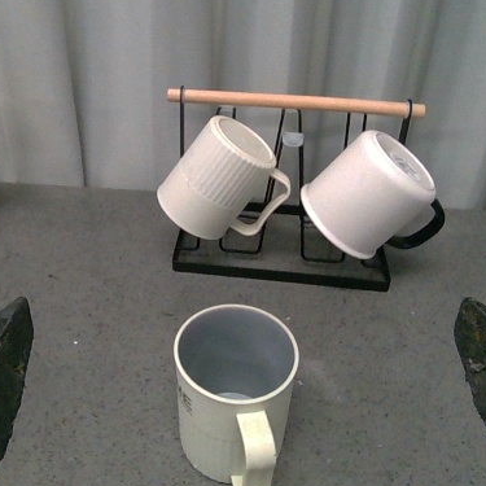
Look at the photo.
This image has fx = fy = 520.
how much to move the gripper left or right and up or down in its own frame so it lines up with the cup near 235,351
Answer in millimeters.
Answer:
24 millimeters right; 228 millimeters down.
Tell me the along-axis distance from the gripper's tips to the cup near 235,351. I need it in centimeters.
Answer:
20.3 centimeters.
